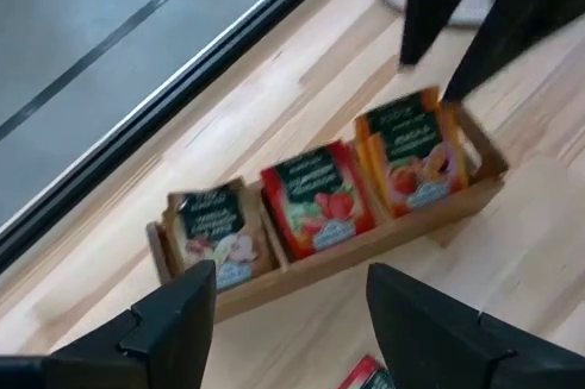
The red strawberry sachet @ (315,193): how far in front of the fingers, along the direction the hand points? Tell me briefly. Something like 169 mm.
How far do the fingertips need to slide left or right to match up with the red strawberry sachet @ (315,193)? Tell me briefly. From here, 26 mm to the right.
Along the approach vector, what's the offset from the TCP to the wooden tray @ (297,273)? Tell me briefly. Approx. 144 mm.
